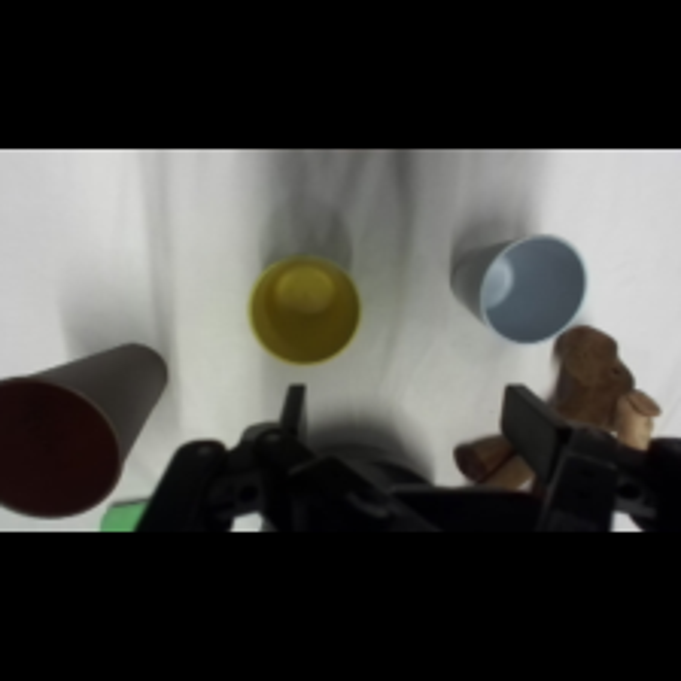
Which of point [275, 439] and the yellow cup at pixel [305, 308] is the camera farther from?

yellow cup at pixel [305, 308]

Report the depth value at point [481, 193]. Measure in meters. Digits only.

0.321

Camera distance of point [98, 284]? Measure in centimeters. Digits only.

31.6

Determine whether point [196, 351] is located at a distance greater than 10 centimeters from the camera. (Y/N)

Y

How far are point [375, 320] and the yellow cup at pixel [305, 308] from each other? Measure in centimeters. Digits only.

6.6

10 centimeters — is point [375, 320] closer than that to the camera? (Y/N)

N

